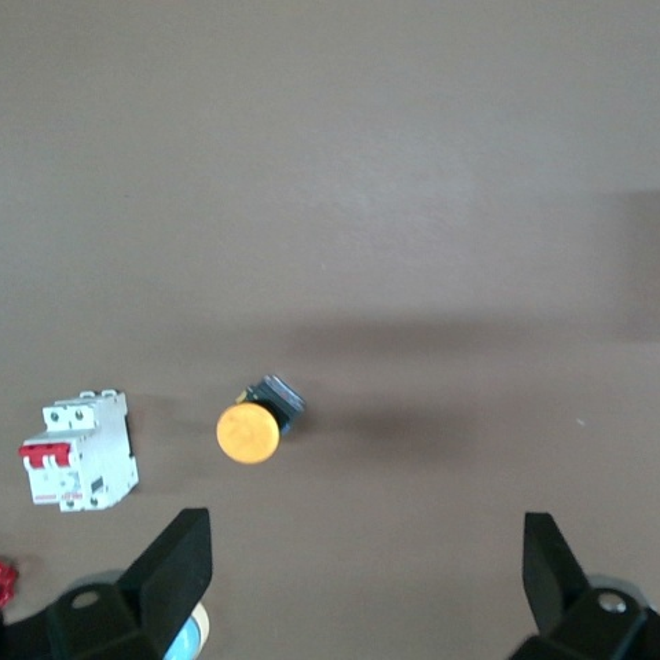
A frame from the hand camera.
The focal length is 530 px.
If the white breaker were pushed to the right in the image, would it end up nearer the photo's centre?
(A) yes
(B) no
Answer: (A)
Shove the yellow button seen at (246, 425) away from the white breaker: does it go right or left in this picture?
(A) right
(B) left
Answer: (A)
